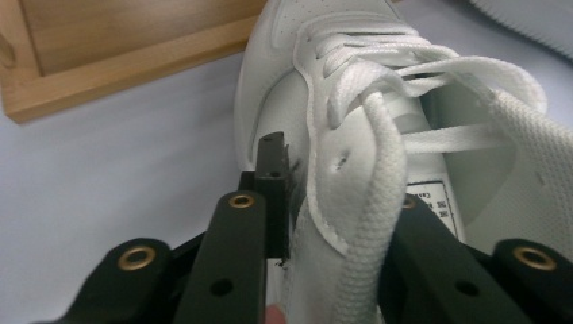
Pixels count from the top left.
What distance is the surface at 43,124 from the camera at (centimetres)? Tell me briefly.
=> Roughly 16.7 cm.
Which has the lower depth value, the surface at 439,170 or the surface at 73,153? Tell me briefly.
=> The surface at 439,170 is the nearer one.
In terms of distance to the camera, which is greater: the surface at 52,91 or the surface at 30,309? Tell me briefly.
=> the surface at 52,91
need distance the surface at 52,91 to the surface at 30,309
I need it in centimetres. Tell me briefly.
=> Roughly 11.6 cm in a straight line.
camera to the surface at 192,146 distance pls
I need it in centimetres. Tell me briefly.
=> It's roughly 17.1 cm from the lens.
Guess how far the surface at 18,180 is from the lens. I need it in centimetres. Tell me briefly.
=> About 15.2 cm.
